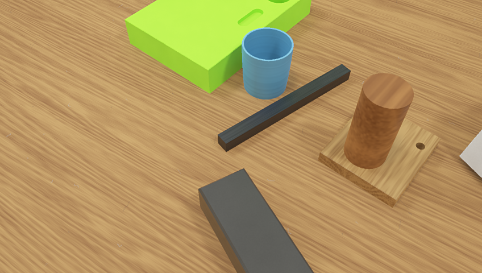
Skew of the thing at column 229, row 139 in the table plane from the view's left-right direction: 37°
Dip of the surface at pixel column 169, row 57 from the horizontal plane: 90°
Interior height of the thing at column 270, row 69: 41mm
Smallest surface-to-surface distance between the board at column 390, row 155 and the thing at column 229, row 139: 33mm
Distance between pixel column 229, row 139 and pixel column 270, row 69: 64mm
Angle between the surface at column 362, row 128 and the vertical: 0°
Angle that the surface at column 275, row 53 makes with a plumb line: 3°
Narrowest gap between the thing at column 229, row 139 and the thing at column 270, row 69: 9mm
